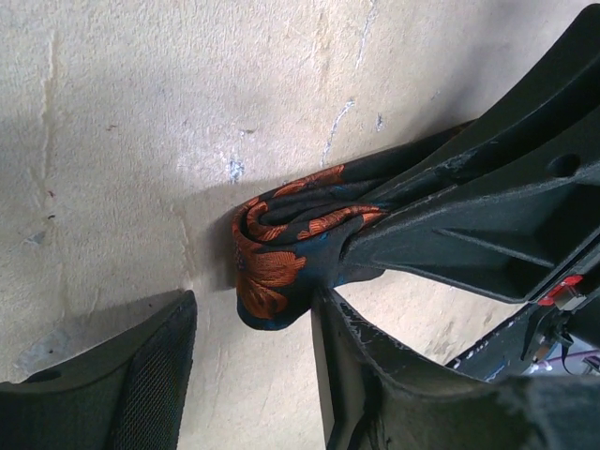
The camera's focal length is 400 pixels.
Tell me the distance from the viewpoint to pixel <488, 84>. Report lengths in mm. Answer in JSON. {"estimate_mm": 215}
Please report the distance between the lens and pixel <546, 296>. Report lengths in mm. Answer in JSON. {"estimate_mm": 172}
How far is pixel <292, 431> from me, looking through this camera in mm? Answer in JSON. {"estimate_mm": 242}
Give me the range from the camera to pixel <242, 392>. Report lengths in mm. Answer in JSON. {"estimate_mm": 195}
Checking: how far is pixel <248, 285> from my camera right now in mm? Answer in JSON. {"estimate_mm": 138}
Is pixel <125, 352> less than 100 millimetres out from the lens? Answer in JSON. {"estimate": true}
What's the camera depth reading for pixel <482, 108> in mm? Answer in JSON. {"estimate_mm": 220}
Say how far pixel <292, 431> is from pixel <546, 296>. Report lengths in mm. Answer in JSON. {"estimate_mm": 160}
